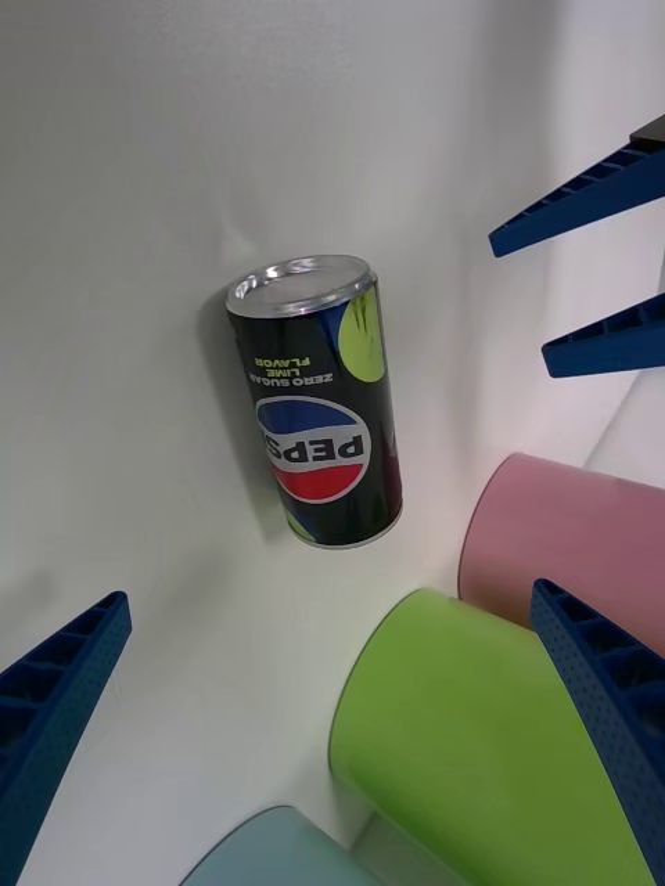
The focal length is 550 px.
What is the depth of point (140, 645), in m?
0.207
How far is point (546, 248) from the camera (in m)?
0.420
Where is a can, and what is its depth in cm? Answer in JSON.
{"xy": [312, 352], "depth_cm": 17.2}
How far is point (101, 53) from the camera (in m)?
0.143
